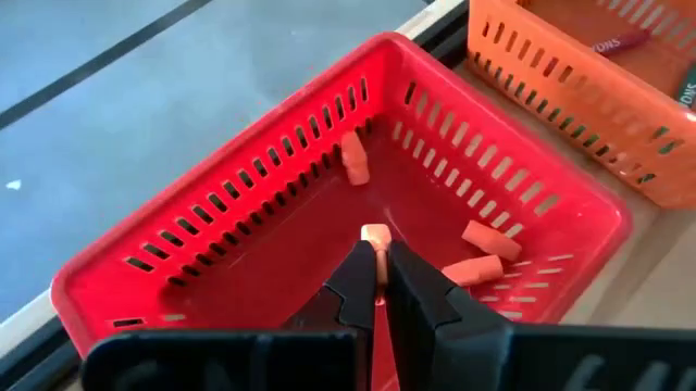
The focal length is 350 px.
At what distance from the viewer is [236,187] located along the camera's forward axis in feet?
0.483

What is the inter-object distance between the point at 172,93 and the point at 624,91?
52.56 inches

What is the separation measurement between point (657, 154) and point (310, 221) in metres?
0.149

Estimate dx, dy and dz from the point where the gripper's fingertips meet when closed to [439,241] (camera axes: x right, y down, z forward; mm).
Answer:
(31, 1, 54)

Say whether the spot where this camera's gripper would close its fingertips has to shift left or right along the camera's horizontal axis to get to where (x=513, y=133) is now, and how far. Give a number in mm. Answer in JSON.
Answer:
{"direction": "right", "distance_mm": 49}

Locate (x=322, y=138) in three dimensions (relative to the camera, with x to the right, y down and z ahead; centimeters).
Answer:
(-1.3, -2.8, 16.2)

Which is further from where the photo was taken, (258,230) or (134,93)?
(134,93)

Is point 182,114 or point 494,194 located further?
point 182,114

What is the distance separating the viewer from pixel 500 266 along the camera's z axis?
15.2 cm

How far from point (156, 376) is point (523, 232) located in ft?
0.493

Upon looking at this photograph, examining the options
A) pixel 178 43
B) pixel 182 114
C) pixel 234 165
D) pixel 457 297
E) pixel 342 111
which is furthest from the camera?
pixel 178 43

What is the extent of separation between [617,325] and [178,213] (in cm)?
18.9

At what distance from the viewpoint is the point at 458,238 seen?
0.164 metres

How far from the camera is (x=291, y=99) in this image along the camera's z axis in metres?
0.141

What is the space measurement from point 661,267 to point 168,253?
0.218 metres

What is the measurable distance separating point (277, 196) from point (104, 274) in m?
0.075

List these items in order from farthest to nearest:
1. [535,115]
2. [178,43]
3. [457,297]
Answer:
1. [178,43]
2. [535,115]
3. [457,297]

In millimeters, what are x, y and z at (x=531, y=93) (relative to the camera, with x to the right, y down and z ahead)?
(90, -52, 175)

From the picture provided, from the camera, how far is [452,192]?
171mm

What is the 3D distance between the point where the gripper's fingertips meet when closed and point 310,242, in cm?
6.4

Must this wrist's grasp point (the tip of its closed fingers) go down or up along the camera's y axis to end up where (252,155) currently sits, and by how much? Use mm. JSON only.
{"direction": "up", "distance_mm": 36}

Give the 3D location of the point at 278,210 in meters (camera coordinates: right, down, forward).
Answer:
(-0.035, 0.006, 0.171)

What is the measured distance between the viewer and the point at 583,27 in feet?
0.687

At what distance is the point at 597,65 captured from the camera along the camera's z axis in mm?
133

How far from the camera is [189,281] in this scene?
0.521 ft

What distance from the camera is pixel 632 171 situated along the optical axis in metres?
0.159

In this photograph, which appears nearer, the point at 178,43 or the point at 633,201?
the point at 633,201
